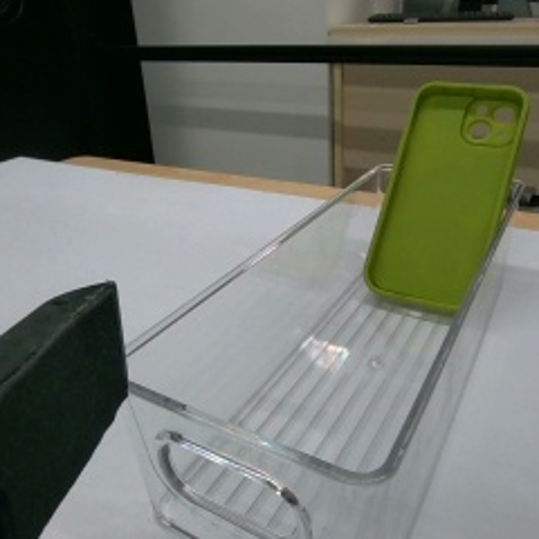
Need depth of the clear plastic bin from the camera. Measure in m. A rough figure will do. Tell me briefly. 0.25 m, roughly.
